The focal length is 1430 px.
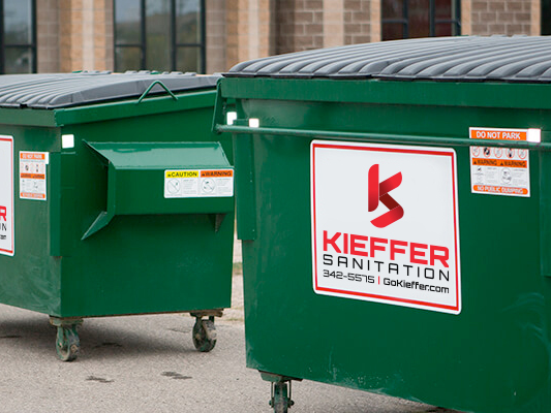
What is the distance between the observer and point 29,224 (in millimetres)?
6771

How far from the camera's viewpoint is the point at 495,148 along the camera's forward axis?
171 inches

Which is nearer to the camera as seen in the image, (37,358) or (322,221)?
(322,221)

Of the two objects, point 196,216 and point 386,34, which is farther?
point 386,34

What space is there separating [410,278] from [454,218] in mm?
292

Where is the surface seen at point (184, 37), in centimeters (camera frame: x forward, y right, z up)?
(3554, -226, 420)

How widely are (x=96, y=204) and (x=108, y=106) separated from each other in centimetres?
46

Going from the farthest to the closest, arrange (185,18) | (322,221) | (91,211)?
(185,18), (91,211), (322,221)

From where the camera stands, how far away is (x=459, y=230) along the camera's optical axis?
4.50m

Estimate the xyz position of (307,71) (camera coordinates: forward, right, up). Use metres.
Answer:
(4.97, 0.11, 0.47)

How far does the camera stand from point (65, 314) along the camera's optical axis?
6.64m

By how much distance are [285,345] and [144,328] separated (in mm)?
2710

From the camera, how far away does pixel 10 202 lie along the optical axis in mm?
6915

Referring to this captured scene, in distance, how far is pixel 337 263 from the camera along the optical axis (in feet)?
16.1

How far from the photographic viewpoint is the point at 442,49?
4.97 m

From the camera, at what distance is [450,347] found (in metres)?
4.59

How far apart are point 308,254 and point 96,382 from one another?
1.62m

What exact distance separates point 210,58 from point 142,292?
96.0 ft

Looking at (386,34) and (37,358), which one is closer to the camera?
(37,358)

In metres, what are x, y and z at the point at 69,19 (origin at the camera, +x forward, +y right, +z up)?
(33.11, -4.77, 4.36)

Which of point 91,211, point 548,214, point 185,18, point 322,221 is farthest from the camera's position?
point 185,18

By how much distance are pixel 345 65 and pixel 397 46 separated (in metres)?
0.51

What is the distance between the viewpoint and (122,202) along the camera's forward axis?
256 inches
